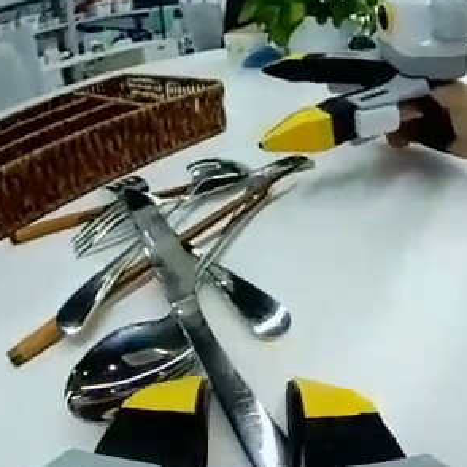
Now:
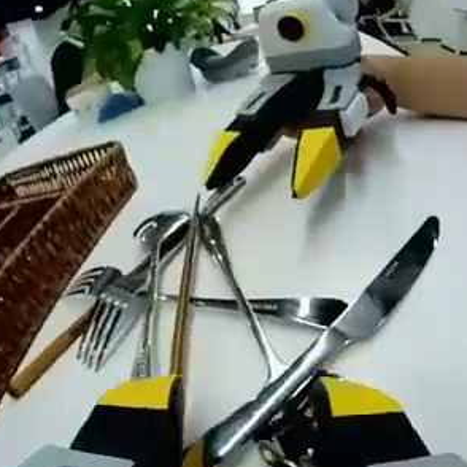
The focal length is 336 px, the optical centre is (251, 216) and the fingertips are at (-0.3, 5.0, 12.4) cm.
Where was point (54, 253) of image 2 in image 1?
[111, 150]
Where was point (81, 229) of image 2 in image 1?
[146, 142]
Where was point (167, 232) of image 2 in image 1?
[215, 176]
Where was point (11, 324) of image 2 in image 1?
[43, 188]
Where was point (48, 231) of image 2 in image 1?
[114, 130]
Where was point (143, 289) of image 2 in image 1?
[161, 213]
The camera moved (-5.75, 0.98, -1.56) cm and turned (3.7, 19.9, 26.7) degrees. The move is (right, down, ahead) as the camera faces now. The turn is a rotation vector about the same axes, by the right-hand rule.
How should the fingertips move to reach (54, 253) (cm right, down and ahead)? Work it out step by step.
Same point in image 1: (111, 150)
Lens distortion: too large to triangulate
Estimated depth ≈ 22.1 cm
Right of the camera ≈ -14.8 cm
Down from the camera ≈ 2.8 cm
Offset = (right, down, depth) - fingertips = (-14.8, 2.8, 22.1) - (-0.3, 5.0, 12.4) = (-14.5, -2.2, 9.7) cm
Between the fingers? no
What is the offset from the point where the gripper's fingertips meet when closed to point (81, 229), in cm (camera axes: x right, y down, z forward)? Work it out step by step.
Same point in image 1: (146, 142)
Lens distortion: too large to triangulate
Estimated depth ≈ 25.3 cm
Right of the camera ≈ -14.1 cm
Down from the camera ≈ 1.1 cm
Offset = (right, down, depth) - fingertips = (-14.1, 1.1, 25.3) - (-0.3, 5.0, 12.4) = (-13.8, -3.9, 12.9) cm
Between the fingers? no
